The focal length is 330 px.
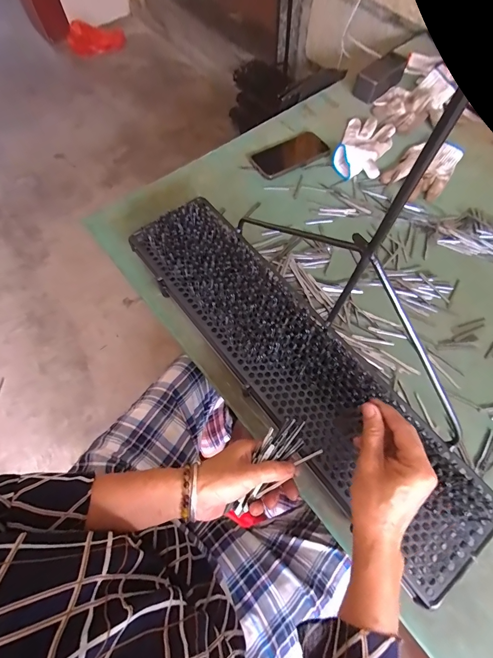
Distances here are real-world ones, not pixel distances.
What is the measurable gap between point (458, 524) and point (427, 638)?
0.481ft

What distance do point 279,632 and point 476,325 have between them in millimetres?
530

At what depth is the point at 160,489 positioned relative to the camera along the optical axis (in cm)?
32.2

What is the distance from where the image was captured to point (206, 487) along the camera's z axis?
0.324 m

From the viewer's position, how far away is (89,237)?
1.438 m

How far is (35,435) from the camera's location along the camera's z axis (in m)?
1.103

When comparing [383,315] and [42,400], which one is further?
[42,400]

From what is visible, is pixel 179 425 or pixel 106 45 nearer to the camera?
pixel 179 425

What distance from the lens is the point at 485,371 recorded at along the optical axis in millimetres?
509

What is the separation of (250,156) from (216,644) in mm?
761

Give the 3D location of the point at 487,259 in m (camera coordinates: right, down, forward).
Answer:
(0.439, -0.126, 0.595)

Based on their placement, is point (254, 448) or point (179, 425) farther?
point (179, 425)

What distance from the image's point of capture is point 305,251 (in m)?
0.594

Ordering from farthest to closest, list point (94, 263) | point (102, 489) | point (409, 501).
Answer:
point (94, 263) → point (102, 489) → point (409, 501)

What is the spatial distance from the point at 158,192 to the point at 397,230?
1.526 ft

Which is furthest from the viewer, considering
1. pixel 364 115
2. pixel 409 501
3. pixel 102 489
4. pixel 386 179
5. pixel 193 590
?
pixel 364 115

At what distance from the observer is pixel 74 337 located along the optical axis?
116.0cm

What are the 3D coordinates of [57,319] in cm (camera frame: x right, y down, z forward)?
(-68.9, -3.4, 119.3)

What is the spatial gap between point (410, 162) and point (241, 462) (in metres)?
0.690

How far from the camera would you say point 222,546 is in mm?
446

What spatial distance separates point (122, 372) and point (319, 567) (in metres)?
0.891

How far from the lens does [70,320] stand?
1199mm

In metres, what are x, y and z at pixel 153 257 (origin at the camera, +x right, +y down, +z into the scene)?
(-0.143, -0.110, 0.502)
